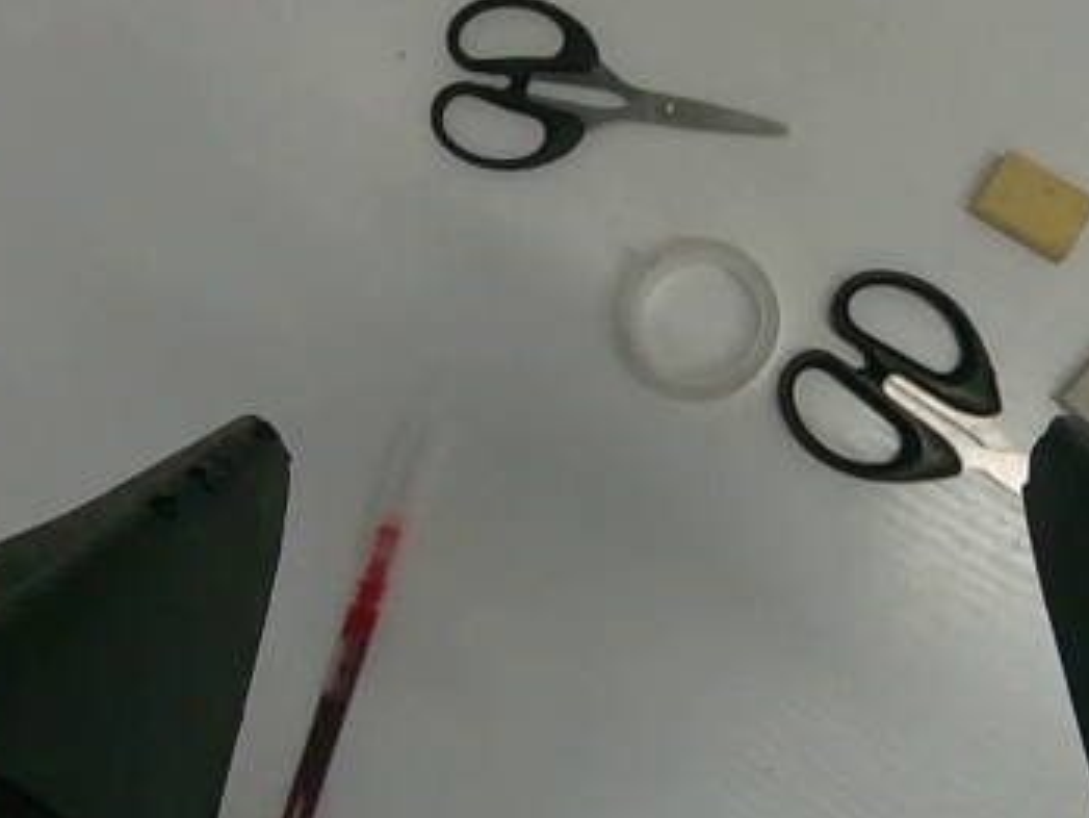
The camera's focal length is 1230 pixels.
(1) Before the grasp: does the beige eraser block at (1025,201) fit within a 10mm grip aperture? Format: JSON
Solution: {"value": false}
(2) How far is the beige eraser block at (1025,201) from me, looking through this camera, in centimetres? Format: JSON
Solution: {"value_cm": 37.8}
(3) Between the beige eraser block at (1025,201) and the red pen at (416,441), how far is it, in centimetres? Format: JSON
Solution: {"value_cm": 20.6}
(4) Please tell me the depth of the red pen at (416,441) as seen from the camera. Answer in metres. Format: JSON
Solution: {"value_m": 0.394}
